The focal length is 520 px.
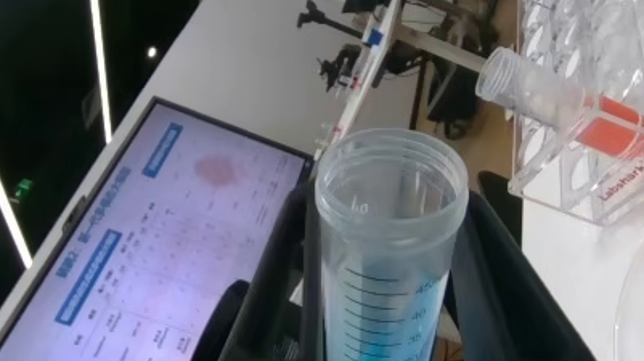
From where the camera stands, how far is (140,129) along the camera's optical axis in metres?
3.269

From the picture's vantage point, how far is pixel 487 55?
301.3 centimetres

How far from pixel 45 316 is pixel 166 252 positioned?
2.185 ft

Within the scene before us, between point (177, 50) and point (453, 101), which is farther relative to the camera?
point (177, 50)

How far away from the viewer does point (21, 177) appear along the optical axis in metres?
4.251

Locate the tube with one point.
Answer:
(391, 304)

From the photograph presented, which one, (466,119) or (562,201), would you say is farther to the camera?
(466,119)

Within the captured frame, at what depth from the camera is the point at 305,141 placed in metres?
3.806

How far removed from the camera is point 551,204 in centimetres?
42.0

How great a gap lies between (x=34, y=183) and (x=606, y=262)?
189.39 inches

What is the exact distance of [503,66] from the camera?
0.292 meters

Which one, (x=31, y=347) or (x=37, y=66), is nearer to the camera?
(x=31, y=347)

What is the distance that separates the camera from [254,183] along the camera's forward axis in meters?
3.298

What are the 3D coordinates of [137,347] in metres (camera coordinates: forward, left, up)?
(2.593, 0.933, -0.847)

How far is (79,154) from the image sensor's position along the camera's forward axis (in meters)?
4.785

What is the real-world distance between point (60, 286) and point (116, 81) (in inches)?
110.48

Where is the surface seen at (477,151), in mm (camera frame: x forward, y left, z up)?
(2696, -815, 148)

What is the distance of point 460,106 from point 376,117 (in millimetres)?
1410
